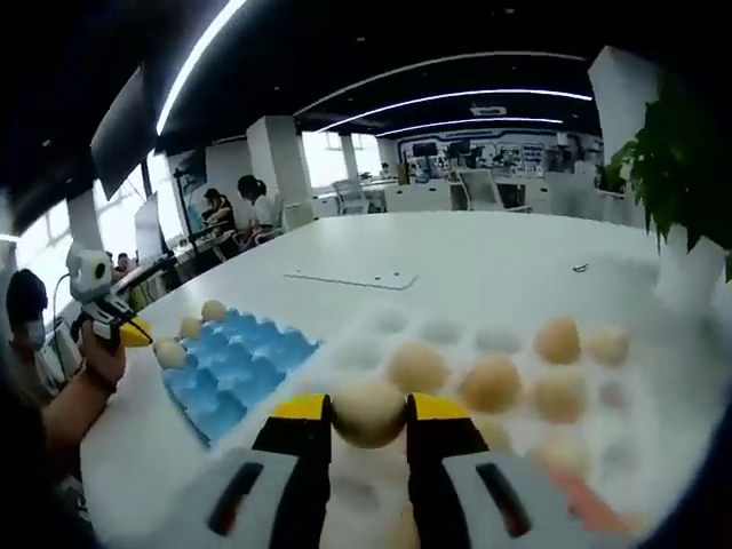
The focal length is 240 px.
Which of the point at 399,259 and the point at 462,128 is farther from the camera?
the point at 462,128

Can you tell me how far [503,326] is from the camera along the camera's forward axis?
0.623 feet

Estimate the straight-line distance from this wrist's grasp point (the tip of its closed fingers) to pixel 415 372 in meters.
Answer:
0.04

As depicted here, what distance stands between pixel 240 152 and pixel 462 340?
17.566 feet

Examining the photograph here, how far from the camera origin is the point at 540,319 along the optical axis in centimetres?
22.0

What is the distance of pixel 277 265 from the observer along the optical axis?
586 millimetres

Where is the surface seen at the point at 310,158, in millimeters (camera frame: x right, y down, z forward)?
(-1332, -2856, 4824)

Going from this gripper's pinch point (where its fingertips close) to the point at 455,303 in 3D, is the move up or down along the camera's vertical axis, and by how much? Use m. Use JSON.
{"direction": "up", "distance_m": 0.031}

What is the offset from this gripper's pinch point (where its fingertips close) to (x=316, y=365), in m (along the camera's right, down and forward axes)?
(-0.055, 0.011, 0.060)

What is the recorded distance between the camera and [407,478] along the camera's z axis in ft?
0.31

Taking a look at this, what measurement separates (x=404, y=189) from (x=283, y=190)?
2.44 metres

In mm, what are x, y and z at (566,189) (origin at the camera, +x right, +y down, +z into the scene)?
(1332, -643, 1127)

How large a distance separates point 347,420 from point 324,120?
5777mm

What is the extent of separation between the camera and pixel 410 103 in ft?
13.43

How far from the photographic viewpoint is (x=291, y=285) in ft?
1.47

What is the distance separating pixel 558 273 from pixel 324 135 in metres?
6.09

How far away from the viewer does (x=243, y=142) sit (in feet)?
12.70

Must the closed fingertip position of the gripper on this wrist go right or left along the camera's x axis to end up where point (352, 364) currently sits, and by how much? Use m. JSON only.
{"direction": "left", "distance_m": 0.024}

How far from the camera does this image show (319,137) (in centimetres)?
493.4

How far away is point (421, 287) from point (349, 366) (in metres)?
0.19

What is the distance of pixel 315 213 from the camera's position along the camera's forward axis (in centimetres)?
343.7

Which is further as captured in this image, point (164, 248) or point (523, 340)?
point (164, 248)

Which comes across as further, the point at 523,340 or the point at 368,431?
the point at 523,340

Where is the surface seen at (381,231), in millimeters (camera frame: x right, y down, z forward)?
(35, -155, 698)

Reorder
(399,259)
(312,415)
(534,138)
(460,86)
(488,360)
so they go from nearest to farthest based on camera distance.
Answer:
(312,415)
(488,360)
(399,259)
(460,86)
(534,138)

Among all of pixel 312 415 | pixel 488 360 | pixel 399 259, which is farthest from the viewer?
pixel 399 259

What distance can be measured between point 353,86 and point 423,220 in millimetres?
3733
